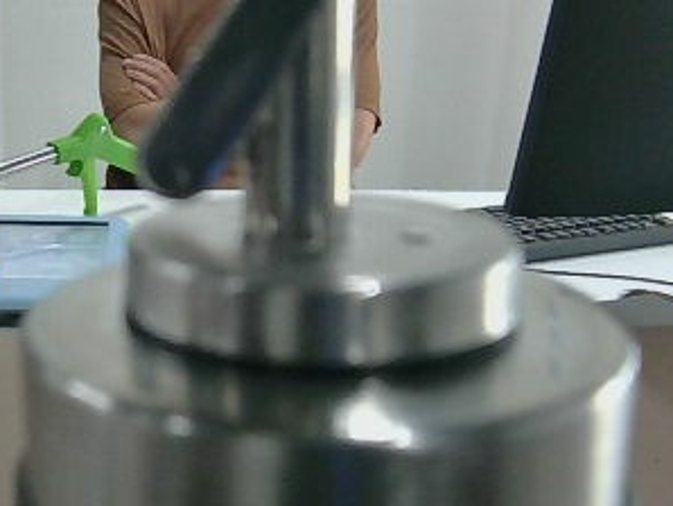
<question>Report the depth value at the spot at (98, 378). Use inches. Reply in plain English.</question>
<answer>The estimated depth of the spot at (98, 378) from the camera is 8.0 in.</answer>
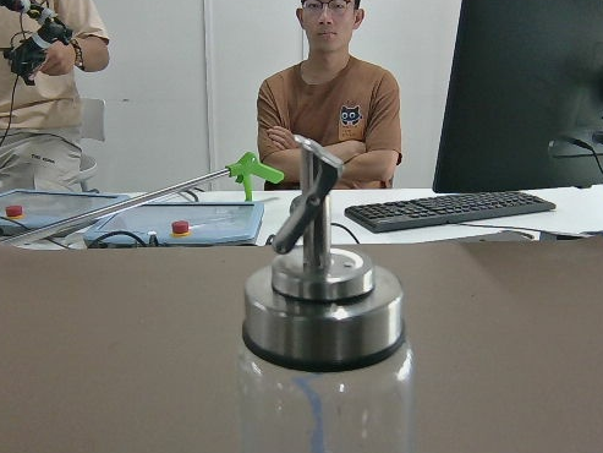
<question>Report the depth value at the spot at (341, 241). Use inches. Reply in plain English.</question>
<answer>The estimated depth of the spot at (341, 241) from the camera is 40.8 in.</answer>
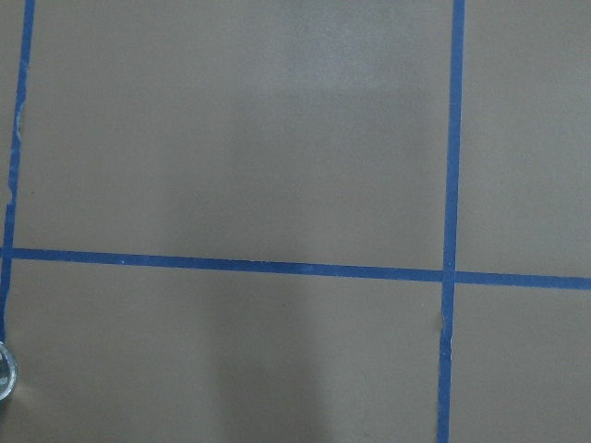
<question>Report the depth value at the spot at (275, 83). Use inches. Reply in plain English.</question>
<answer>The estimated depth of the spot at (275, 83) from the camera is 15.2 in.</answer>
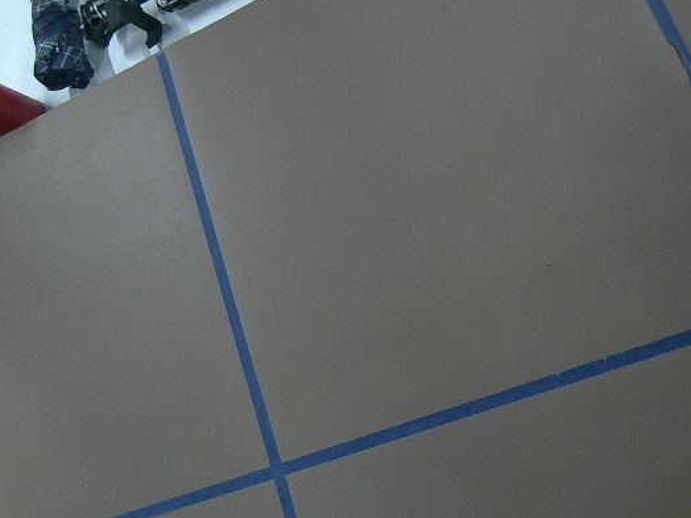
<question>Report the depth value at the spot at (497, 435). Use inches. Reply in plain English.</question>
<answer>The estimated depth of the spot at (497, 435) from the camera is 17.7 in.</answer>
